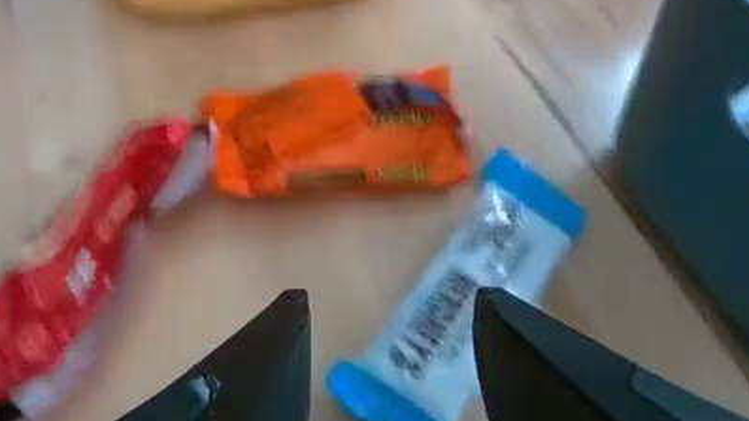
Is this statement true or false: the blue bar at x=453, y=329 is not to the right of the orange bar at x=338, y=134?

false

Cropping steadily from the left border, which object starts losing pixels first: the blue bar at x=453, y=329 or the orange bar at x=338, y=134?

the orange bar

